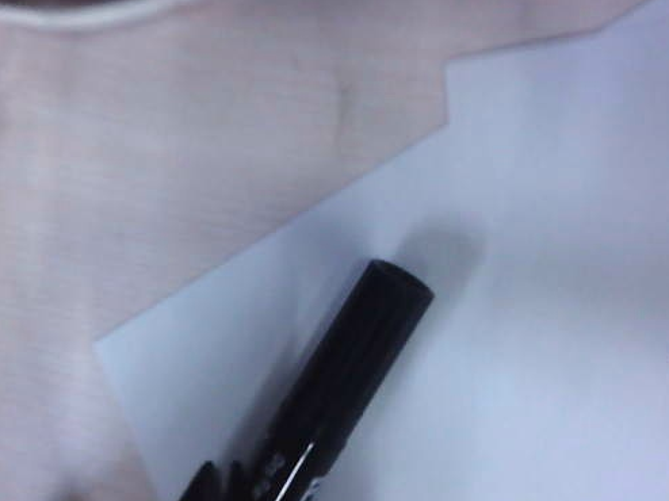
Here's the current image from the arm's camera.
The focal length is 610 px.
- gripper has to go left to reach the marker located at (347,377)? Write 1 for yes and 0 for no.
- 0
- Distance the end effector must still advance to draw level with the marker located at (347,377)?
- 3.0 centimeters
